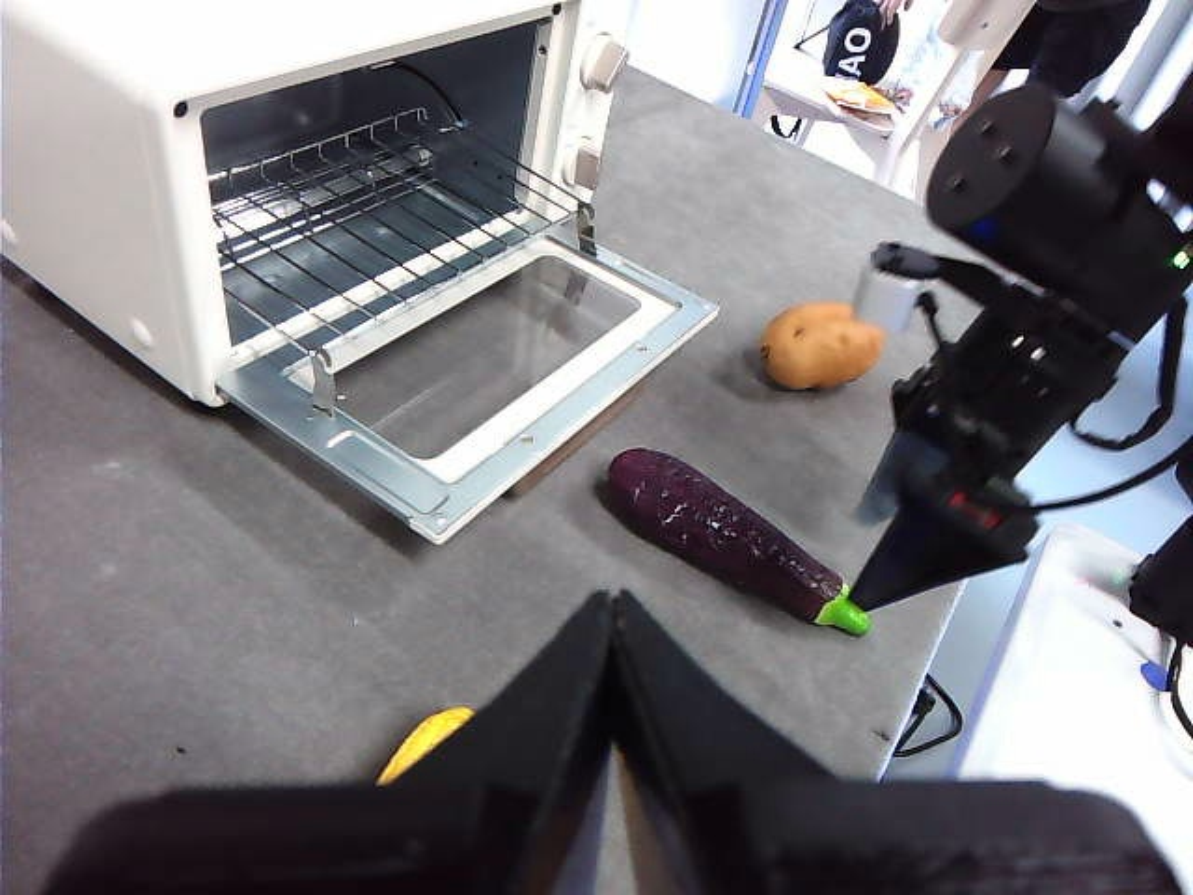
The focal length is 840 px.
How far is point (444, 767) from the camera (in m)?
0.081
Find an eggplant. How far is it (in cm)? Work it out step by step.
Position in the image: (664, 498)
Edge pixels: (612, 465), (863, 632)
Span in the image = √((863 − 612)² + (632 − 465)²) = 301 px
True span ≈ 16.9 cm
Depth = focal length × true span / span in the image = 840 × 16.9 / 301 = 47.2 cm
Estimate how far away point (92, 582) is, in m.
0.408
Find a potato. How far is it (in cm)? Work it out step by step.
Position in the image: (822, 353)
Edge pixels: (763, 354), (885, 336)
Span in the image = √((885 − 763)² + (354 − 336)²) = 123 px
True span ≈ 8.9 cm
Depth = focal length × true span / span in the image = 840 × 8.9 / 123 = 60.8 cm
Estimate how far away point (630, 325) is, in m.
0.565
